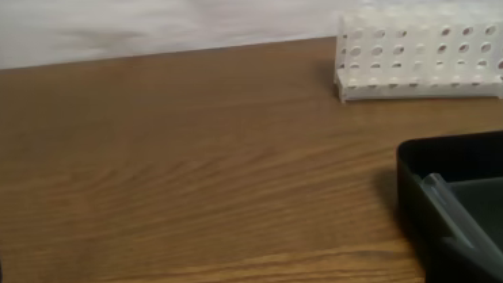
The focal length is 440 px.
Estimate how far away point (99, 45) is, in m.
0.626
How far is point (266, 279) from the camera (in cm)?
29.4
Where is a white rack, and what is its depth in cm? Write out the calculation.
Position in the image: (426, 49)
Endpoints: (432, 4), (434, 96)
Size in the image = √((434 − 432)² + (96 − 4)²) = 92 px
Physical size ≈ 10.0 cm
Depth = focal length × physical size ÷ size in the image = 440 × 10.0 ÷ 92 = 47.8 cm
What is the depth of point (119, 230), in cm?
34.2
